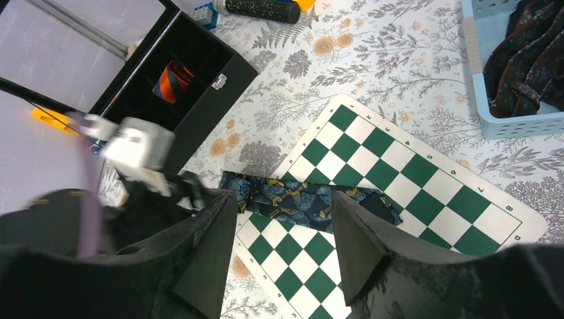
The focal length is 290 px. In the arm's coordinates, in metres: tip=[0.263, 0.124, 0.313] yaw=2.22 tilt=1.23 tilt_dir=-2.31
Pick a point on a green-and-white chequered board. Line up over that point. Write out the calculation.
Green-and-white chequered board: pixel (355, 151)
Going straight down, the gripper lands at: (382, 234)
Gap right in the image ≈ -0.029 m
Gap up in the image ≈ 0.132 m
Image right, in the arm's axes = (cos(yaw), sin(yaw)) = (cos(2.22), sin(2.22)) = (-0.605, 0.797)
Image up, in the arm's axes = (-sin(yaw), cos(yaw)) = (-0.797, -0.605)
Move = gap right × image right + gap up × image up = -0.029 × (-0.605, 0.797) + 0.132 × (-0.797, -0.605) = (-0.088, -0.103) m
Target = tip + move = (0.263, 0.124) + (-0.088, -0.103) = (0.175, 0.021) m
Distance to move = √((-0.088)² + (-0.103)²) = 0.135 m
Lined up before moving (within 0.02 m)? 0.135 ≥ 0.02, so no
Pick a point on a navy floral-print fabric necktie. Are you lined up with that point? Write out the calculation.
Navy floral-print fabric necktie: pixel (292, 202)
Going straight down, the gripper lands at: (382, 234)
Gap right in the image ≈ -0.135 m
Gap up in the image ≈ 0.056 m
Image right, in the arm's axes = (cos(yaw), sin(yaw)) = (cos(2.22), sin(2.22)) = (-0.605, 0.797)
Image up, in the arm's axes = (-sin(yaw), cos(yaw)) = (-0.797, -0.605)
Move = gap right × image right + gap up × image up = -0.135 × (-0.605, 0.797) + 0.056 × (-0.797, -0.605) = (0.037, -0.141) m
Target = tip + move = (0.263, 0.124) + (0.037, -0.141) = (0.300, -0.017) m
Distance to move = √(0.037² + (-0.141)²) = 0.146 m
Lined up (within 0.02 m)? 0.146 ≥ 0.02, so no
